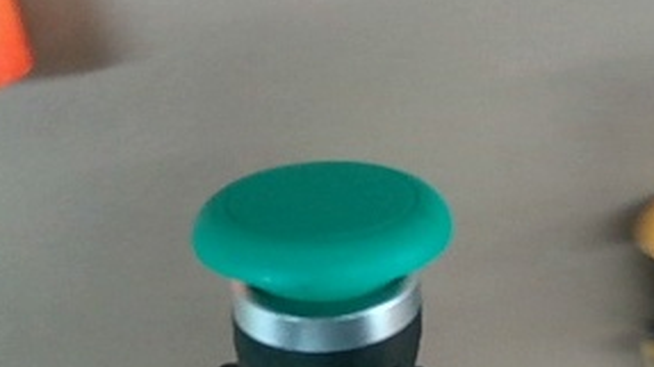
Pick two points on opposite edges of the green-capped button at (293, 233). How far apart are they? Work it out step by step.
Real span ≈ 3.8 cm
Edges: (194, 233), (450, 233)
Span in the image = 450 − 194 = 256 px
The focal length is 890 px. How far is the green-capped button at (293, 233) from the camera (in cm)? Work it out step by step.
Depth = focal length × real span / span in the image = 890 × 3.8 / 256 = 13.2 cm
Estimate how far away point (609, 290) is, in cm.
24.6
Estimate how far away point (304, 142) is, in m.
0.24
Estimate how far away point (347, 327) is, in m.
0.12
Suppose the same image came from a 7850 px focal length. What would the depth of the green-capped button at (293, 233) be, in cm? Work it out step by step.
Depth = focal length × real span / span in the image = 7850 × 3.8 / 256 = 116.5 cm
